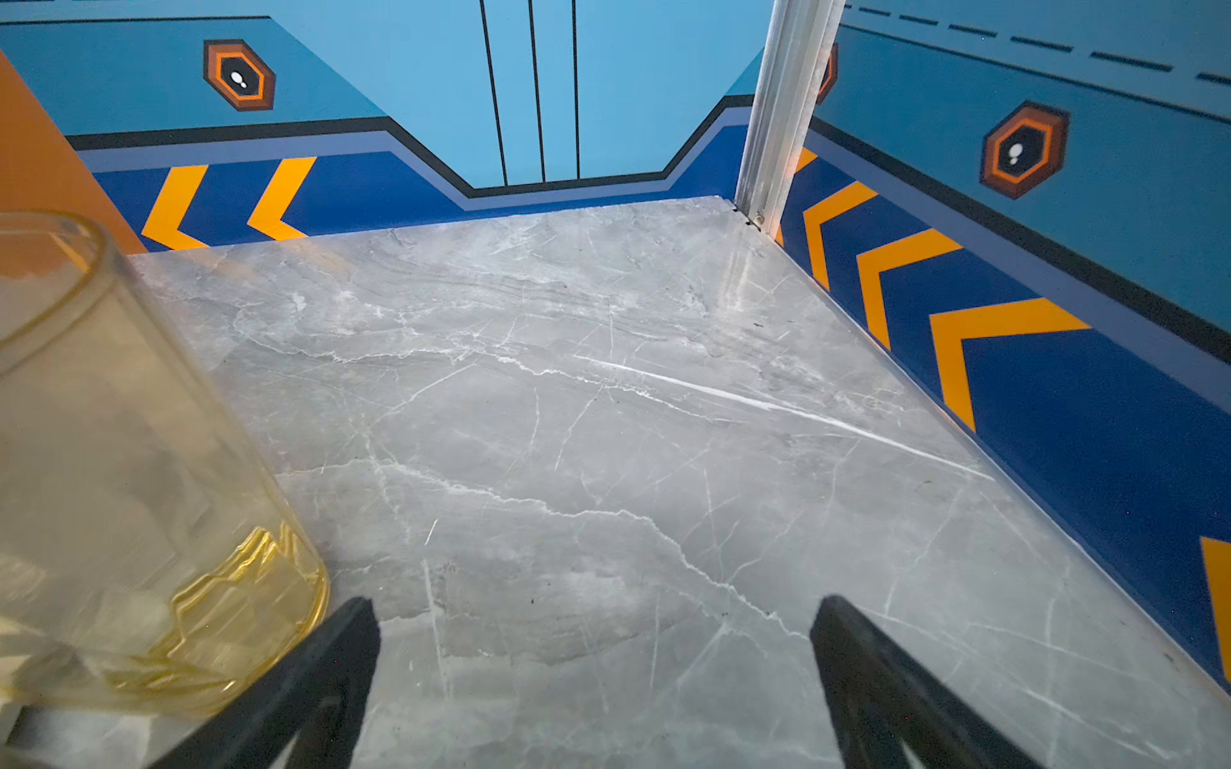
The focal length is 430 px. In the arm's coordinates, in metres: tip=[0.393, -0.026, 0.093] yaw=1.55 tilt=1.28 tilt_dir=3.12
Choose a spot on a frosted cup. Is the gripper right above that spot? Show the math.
Frosted cup: pixel (164, 580)
Spot straight below the gripper: (595, 710)
Error right in the image: about -0.112 m
Error up in the image: about 0.014 m
Image right, in the arm's axes = (cos(yaw), sin(yaw)) = (cos(1.55), sin(1.55)) = (0.021, 1.000)
Image up, in the arm's axes = (-sin(yaw), cos(yaw)) = (-1.000, 0.021)
Move = error right * image right + error up * image up = -0.112 * (0.021, 1.000) + 0.014 * (-1.000, 0.021) = (-0.016, -0.112) m
Target = tip + move = (0.393, -0.026) + (-0.016, -0.112) = (0.377, -0.138) m
Distance to move = sqrt((-0.016)^2 + (-0.112)^2) = 0.113 m
Lined up (within 0.02 m)? 0.113 >= 0.02, so no
